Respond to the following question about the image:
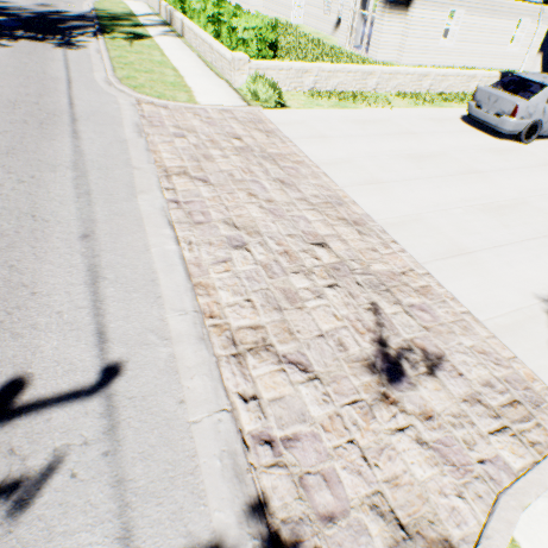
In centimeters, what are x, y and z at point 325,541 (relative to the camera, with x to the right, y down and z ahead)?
(38, 193, 276)

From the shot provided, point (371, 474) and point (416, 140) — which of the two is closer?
point (371, 474)

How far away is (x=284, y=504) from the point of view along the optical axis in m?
2.94

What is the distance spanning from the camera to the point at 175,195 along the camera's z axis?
6.47m

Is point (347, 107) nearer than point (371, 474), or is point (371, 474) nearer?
point (371, 474)

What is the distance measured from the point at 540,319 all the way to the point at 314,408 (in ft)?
11.2

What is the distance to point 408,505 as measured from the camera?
293 cm

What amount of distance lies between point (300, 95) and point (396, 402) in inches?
436

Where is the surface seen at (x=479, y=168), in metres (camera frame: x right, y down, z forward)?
(4.96, -2.54, 8.65)

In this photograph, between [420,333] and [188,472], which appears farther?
[420,333]

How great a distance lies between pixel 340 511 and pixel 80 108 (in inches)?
392

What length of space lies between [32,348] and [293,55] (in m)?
17.4

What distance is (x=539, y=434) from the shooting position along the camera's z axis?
346cm

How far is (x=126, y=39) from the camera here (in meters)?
15.7

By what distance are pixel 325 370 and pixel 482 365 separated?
71.1 inches

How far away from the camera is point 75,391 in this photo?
3.63 metres

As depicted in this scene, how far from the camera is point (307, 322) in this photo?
4392 millimetres

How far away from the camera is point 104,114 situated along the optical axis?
9.18m

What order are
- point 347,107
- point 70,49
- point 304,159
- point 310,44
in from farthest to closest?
point 310,44 → point 70,49 → point 347,107 → point 304,159

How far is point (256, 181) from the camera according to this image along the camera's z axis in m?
7.06

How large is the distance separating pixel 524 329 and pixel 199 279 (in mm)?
4172

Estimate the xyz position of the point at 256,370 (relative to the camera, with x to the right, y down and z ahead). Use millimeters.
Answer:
(-158, 968, 3875)

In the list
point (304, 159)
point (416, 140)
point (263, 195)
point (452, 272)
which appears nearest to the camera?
point (452, 272)
